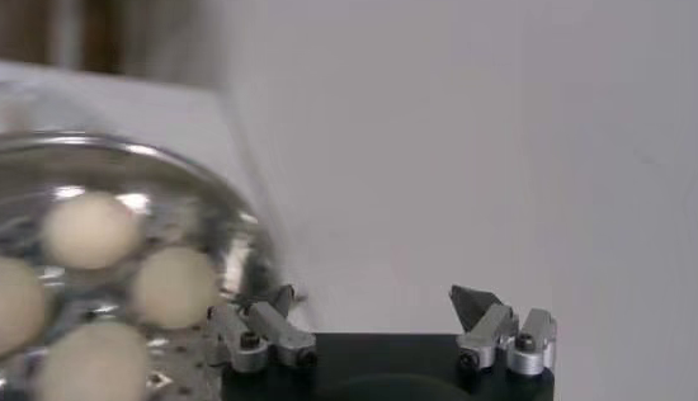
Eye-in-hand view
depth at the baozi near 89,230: 0.36 m
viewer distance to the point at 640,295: 0.28 m
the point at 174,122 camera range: 0.78 m
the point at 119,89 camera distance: 0.77 m
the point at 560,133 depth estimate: 0.32 m
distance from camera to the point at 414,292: 0.45 m
